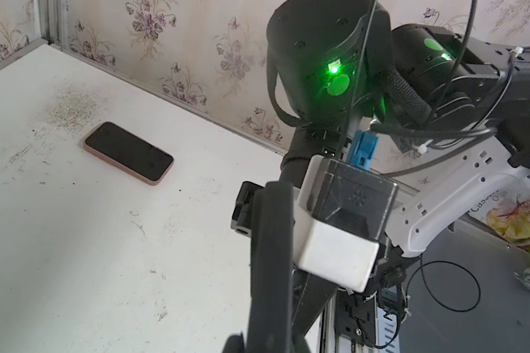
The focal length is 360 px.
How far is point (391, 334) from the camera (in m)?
0.60
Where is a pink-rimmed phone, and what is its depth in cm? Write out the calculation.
Location: (128, 153)
Endpoints: (90, 132), (166, 174)
Size in the image = √((166 - 90)² + (174 - 132)²) = 87 px
Real size ≈ 15.5 cm
Depth = focal length · real size / size in the image = 360 · 15.5 / 87 = 64.1 cm
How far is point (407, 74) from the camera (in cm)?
26.1
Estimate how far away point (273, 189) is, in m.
0.10
